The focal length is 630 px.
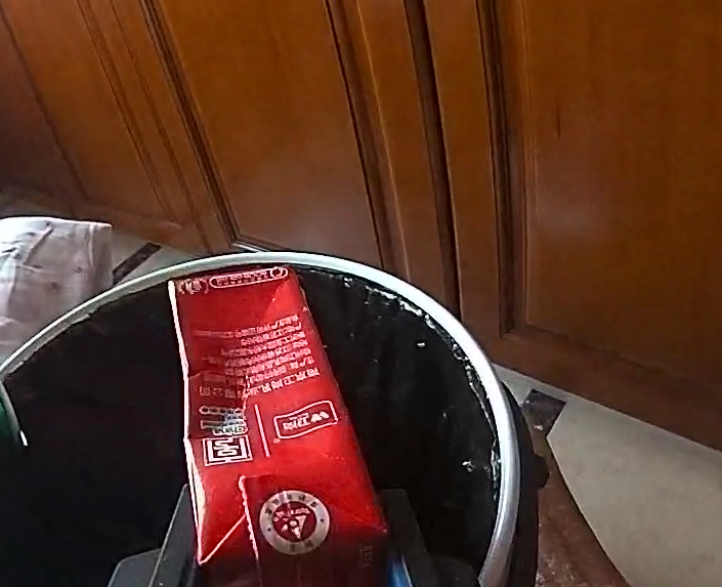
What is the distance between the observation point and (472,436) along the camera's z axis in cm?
19.2

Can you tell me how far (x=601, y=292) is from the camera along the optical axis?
0.598 metres

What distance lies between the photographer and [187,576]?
86mm

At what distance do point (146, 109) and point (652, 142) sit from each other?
67.9 cm

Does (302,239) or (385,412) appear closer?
(385,412)

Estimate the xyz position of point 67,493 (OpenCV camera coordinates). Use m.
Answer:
(-0.120, 0.081, 0.230)

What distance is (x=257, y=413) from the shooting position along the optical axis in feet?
0.374

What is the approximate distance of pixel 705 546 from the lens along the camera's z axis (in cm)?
58.5

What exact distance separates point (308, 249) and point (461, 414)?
0.662 meters

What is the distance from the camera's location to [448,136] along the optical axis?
594 millimetres

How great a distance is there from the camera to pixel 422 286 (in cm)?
75.3

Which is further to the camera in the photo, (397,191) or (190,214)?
(190,214)

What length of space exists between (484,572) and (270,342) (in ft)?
0.232

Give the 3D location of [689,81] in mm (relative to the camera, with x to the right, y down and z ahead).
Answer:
(252, -163, 415)

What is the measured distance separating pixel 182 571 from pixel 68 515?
0.177 metres

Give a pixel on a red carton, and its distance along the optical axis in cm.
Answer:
[263,447], 10.7 cm

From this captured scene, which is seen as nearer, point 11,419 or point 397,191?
point 11,419

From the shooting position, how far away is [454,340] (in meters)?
0.192
